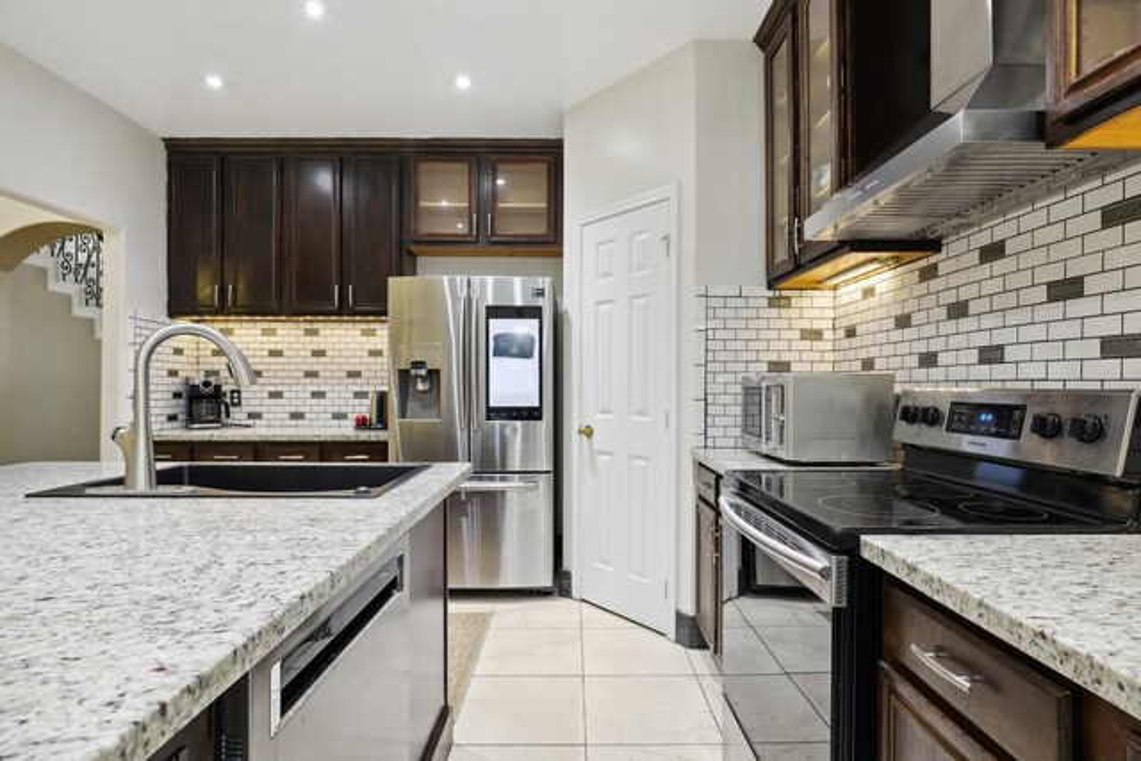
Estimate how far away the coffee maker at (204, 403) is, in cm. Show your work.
Edge pixels: (207, 377), (207, 428)
Physical size: about 32.3 cm
Size in pixels = 428 - 377 = 51 px
Focal length: about 640 px
Distance from the camera = focal length * physical size / size in pixels = 640 * 32.3 / 51 = 405.3 cm
